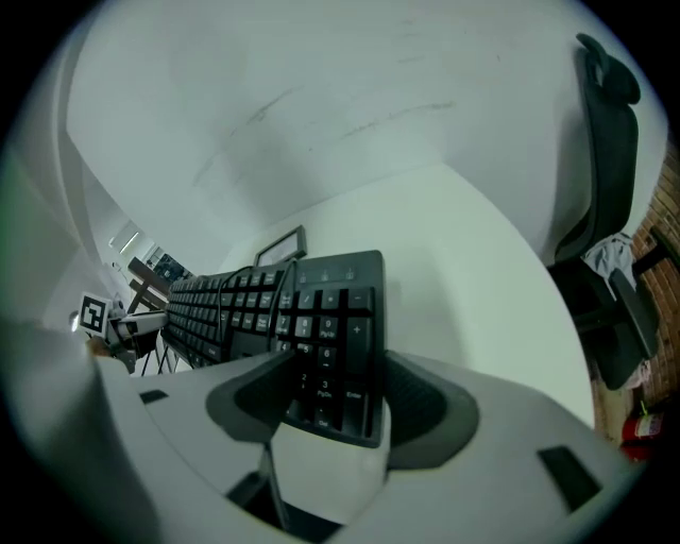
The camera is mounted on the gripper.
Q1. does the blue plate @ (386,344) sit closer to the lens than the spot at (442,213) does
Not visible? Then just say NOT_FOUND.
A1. NOT_FOUND

Q2. Does the photo show a keyboard?
A2. yes

Q3. Need depth of the spot at (434,295) from the camera.
A3. 0.166m

Q4. the spot at (447,368) vs the spot at (397,355), which is further away
A4. the spot at (397,355)

